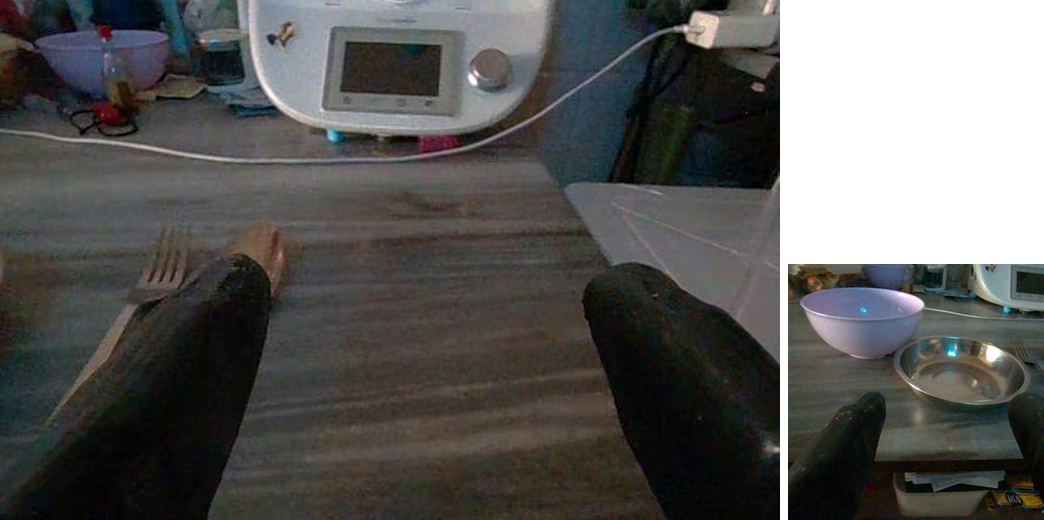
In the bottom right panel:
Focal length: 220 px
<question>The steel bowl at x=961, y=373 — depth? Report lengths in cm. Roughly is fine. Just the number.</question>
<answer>26</answer>
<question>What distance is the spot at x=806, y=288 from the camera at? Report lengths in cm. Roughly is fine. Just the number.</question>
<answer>48</answer>
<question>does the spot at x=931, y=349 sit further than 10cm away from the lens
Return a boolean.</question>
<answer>true</answer>
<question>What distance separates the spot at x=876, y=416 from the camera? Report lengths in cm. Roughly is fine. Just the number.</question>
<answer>9</answer>
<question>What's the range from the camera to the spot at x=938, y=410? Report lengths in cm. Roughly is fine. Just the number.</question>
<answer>21</answer>
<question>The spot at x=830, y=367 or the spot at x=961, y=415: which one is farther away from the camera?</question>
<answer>spot at x=830, y=367</answer>
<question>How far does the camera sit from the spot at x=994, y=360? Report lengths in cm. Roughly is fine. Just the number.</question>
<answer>25</answer>
